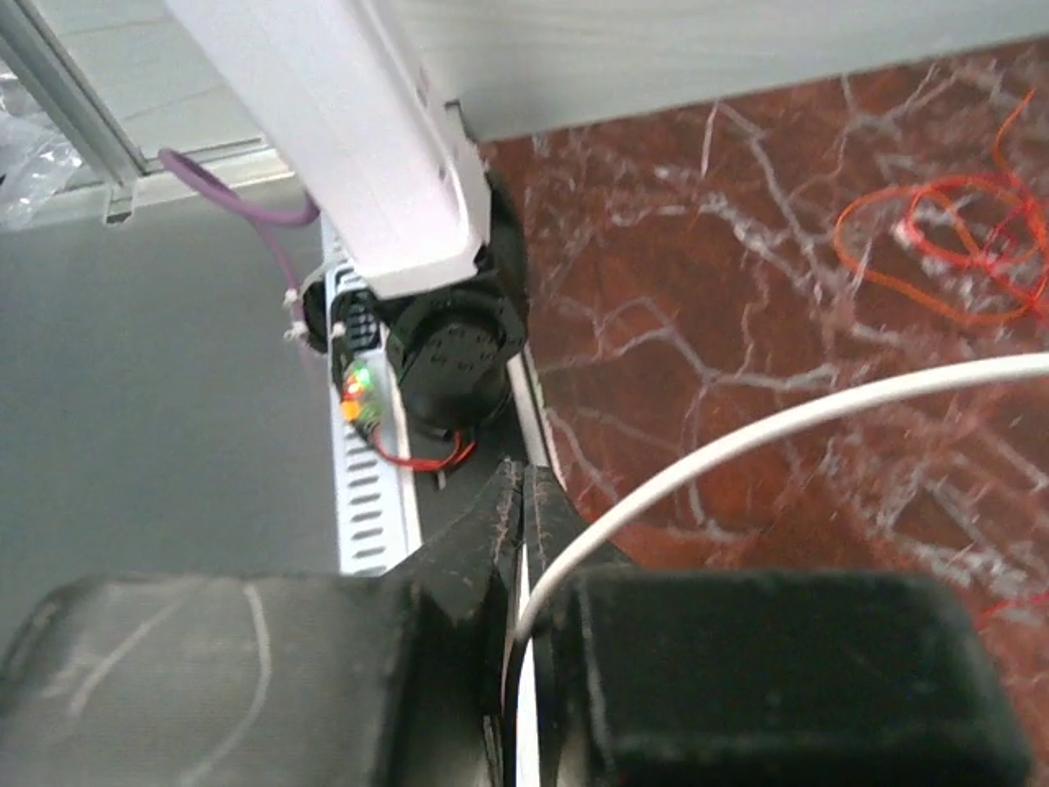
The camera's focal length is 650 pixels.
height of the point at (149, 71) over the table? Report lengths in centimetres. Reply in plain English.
Measured up from the table, the point at (149, 71) is at 8.0 cm.

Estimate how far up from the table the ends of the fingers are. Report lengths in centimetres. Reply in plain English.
The fingertips are 21.8 cm off the table.

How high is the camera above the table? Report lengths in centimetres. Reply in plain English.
The lens's height over the table is 35.4 cm.

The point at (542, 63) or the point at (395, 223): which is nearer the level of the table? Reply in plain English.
The one that's lower is the point at (542, 63).

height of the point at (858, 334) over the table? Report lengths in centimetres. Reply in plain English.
Measured up from the table, the point at (858, 334) is at 0.0 cm.

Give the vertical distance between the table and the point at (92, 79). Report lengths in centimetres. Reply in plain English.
Measured up from the table, the point at (92, 79) is at 8.1 cm.

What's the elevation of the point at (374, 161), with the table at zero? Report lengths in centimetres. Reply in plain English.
Relative to the table, the height of the point at (374, 161) is 20.7 cm.

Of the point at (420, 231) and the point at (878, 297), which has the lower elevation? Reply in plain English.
The one that's lower is the point at (878, 297).

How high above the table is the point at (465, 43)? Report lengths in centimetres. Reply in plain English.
Relative to the table, the height of the point at (465, 43) is 5.4 cm.

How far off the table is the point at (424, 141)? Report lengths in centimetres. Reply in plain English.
The point at (424, 141) is 20.9 cm above the table.

